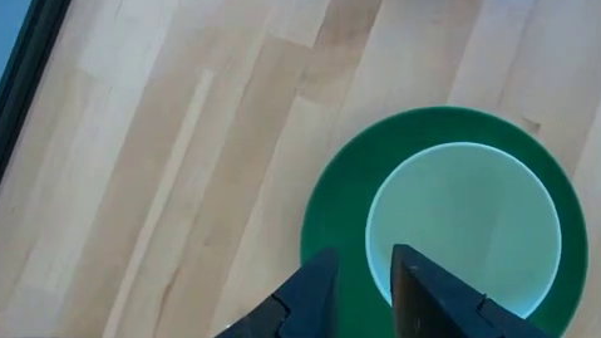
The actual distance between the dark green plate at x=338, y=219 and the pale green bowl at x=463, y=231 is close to twelve centimetres.
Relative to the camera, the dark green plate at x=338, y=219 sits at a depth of thirty-six centimetres.
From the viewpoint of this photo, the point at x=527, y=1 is forty centimetres away.
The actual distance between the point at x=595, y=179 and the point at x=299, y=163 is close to twenty-nine centimetres.
